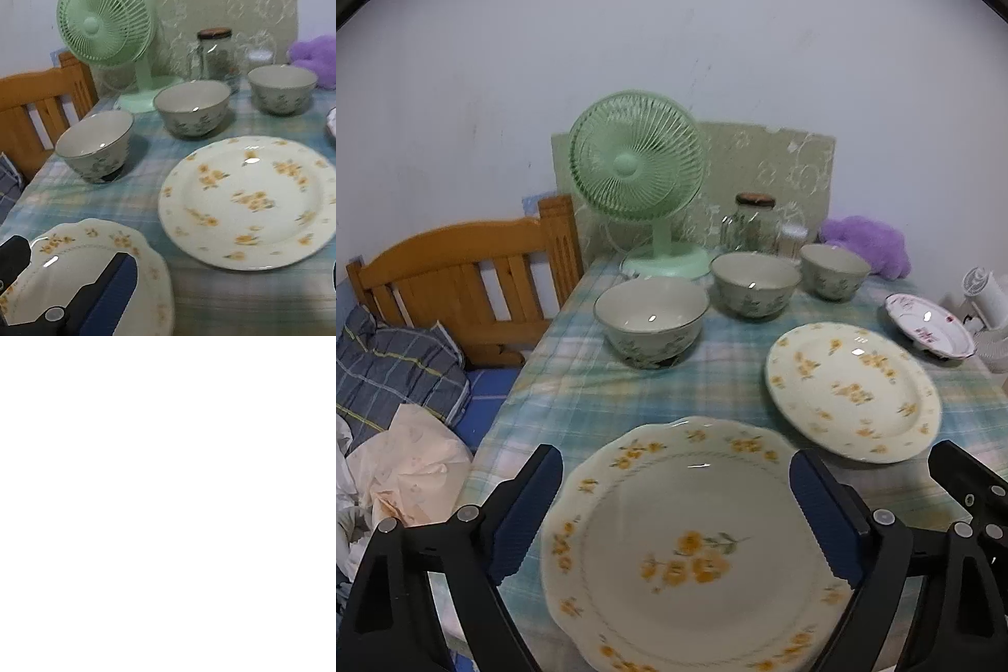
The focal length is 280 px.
Of the round yellow-flowered plate at pixel (252, 202) and the surface at (122, 174), the more remote from the camera is the surface at (122, 174).
Between the surface at (302, 24) and the green fan at pixel (104, 26), the one more in the foreground is the green fan at pixel (104, 26).
Out of the surface at (188, 142) and the surface at (126, 147), the one further from the camera is the surface at (188, 142).
